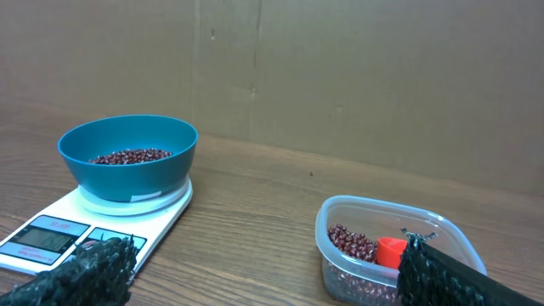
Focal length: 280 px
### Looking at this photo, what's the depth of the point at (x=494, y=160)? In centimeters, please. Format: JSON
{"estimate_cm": 54.8}

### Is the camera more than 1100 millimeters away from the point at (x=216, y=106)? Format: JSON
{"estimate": false}

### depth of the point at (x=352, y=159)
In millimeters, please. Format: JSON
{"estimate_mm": 611}

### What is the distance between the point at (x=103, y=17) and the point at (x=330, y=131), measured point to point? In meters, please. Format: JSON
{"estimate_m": 0.570}

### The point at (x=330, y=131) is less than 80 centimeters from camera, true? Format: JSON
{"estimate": true}

